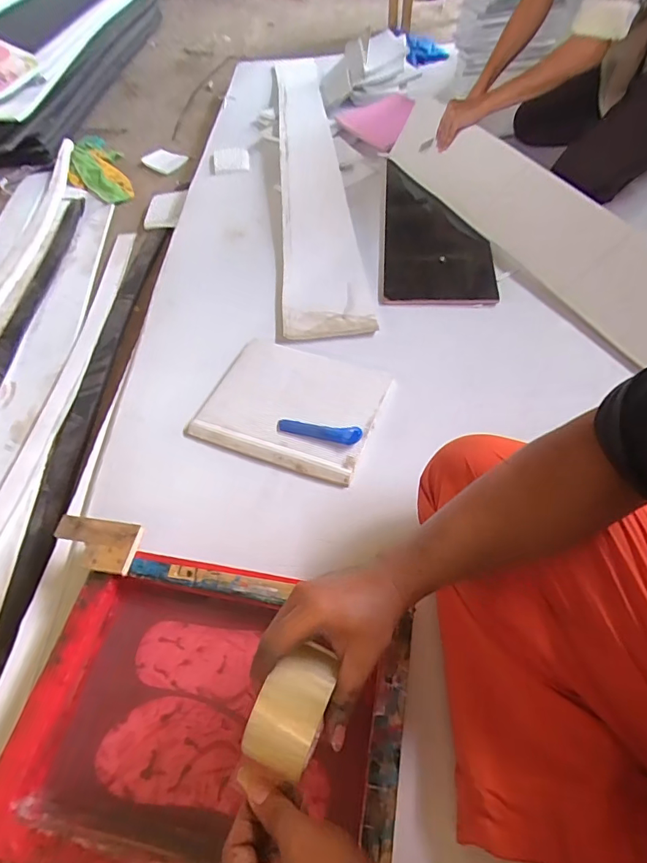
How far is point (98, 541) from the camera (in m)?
0.60
